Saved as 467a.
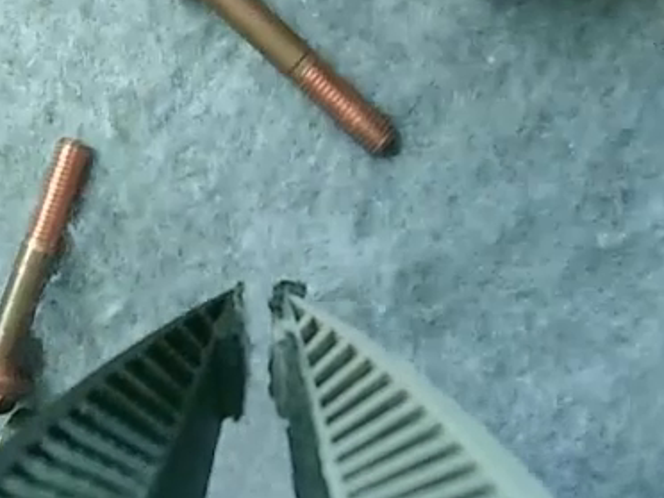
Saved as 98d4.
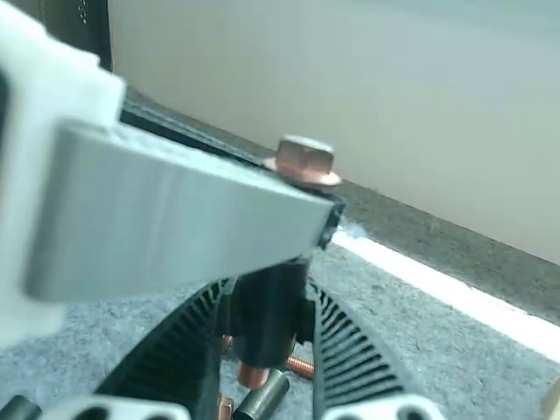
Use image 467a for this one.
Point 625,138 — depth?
20.0cm
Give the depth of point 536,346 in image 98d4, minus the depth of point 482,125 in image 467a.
10.9cm
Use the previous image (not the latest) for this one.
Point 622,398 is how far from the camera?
20.8cm
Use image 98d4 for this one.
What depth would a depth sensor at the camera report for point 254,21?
52.5cm
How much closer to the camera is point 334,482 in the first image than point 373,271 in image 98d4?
27.1cm
